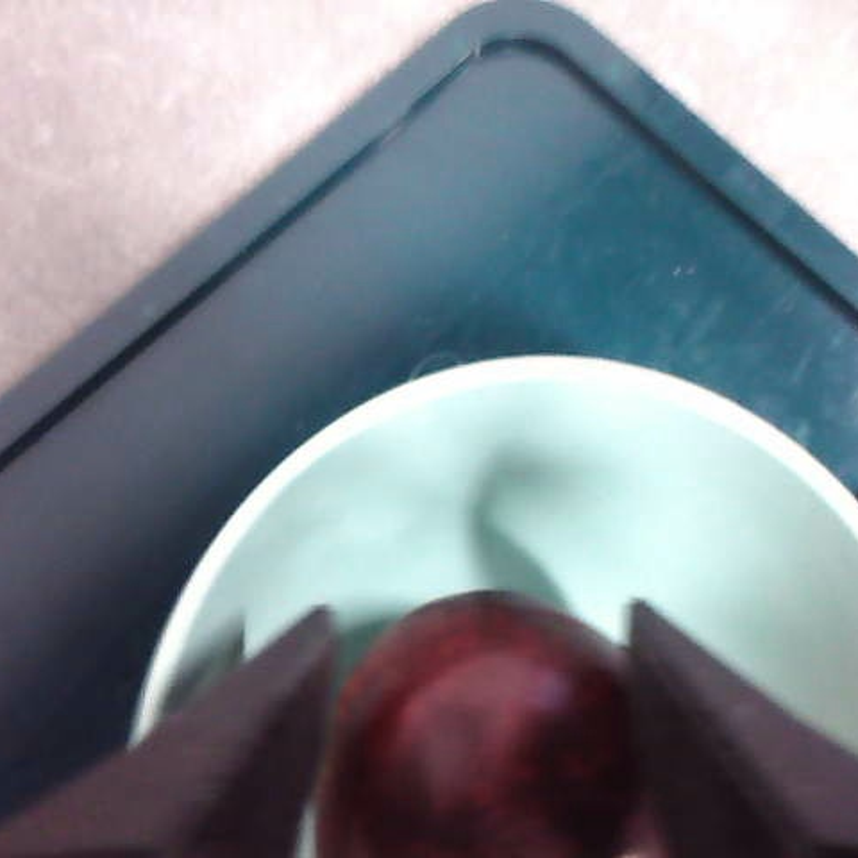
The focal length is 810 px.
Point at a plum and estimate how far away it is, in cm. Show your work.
Location: (487, 733)
Opposite edges: (333, 725), (631, 725)
Span in pixels = 631 - 333 = 298 px
Physical span ~ 4.0 cm
Depth = focal length * physical span / span in pixels = 810 * 4.0 / 298 = 10.9 cm
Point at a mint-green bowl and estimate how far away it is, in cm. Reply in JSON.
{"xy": [701, 503], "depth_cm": 14.1}
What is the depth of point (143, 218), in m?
0.193
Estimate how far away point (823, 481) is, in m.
0.127
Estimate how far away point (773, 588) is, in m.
0.137
